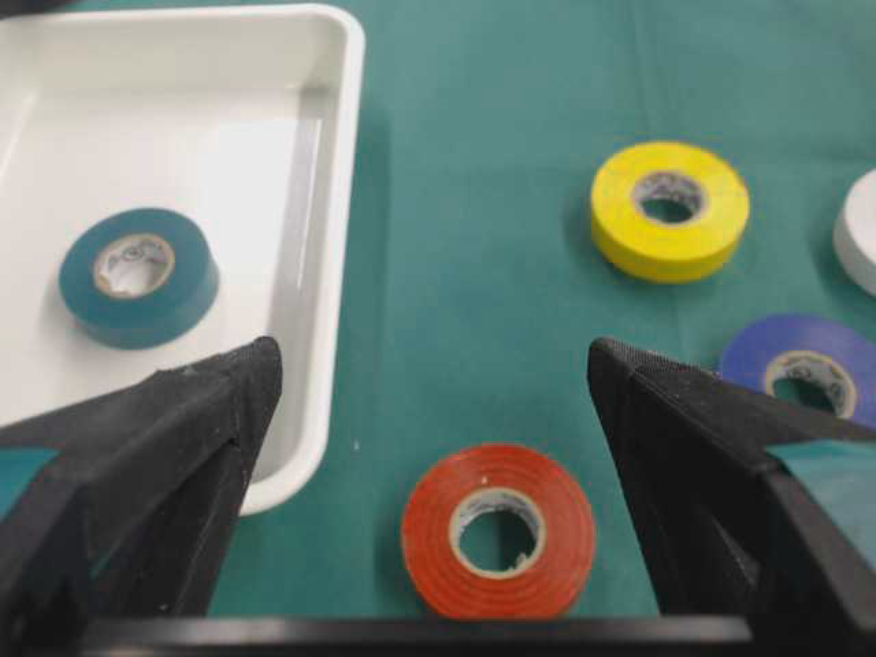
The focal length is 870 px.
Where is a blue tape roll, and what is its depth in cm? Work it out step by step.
Pixel: (138, 281)
Opposite edges: (73, 312), (207, 244)
Apparent size = √((207 − 73)² + (312 − 244)²) = 150 px
Real size ≈ 6.9 cm
Depth = focal length × real size ÷ apparent size = 870 × 6.9 ÷ 150 = 40.0 cm
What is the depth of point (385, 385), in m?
0.395
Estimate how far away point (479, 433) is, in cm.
38.0
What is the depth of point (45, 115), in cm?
50.4
